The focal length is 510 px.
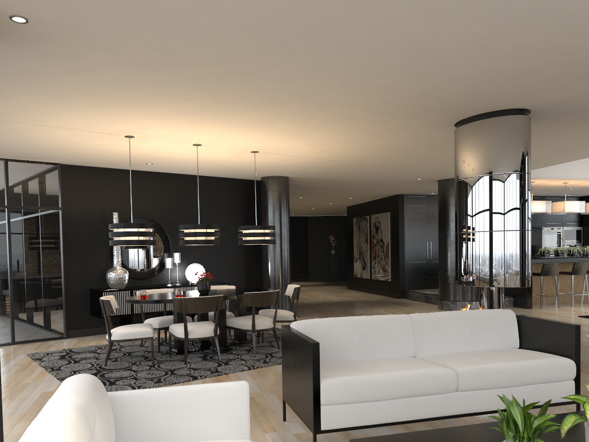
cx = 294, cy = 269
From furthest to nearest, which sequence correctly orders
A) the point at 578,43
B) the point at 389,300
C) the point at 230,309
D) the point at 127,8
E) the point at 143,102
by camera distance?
the point at 389,300
the point at 230,309
the point at 143,102
the point at 578,43
the point at 127,8

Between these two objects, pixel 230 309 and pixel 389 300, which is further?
pixel 389 300

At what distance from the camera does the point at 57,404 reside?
5.22ft

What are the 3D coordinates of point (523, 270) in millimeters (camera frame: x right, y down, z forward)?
(2387, 5, 5287)

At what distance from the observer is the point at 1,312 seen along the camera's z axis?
24.4 feet

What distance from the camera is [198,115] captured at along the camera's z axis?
5278 mm

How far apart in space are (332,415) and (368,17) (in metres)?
2.47

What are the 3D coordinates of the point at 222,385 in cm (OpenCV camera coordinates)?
(-31, 50, 221)

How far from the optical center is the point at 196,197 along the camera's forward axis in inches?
367

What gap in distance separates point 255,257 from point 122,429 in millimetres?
8091

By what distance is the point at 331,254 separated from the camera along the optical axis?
20906 mm

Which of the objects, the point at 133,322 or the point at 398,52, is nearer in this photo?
the point at 398,52

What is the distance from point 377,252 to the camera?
47.6ft

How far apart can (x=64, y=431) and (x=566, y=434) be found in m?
2.40

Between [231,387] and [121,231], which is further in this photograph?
[121,231]

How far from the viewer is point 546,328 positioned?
3.93 m

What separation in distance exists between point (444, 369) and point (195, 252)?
262 inches

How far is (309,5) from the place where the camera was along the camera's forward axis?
2937mm

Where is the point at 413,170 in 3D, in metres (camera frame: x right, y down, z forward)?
(2.17, -1.81, 9.21)

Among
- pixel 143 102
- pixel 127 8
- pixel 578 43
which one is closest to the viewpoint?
pixel 127 8

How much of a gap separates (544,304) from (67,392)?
11.6 metres

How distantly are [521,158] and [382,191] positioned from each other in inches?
294

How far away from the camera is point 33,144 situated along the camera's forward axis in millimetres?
6475
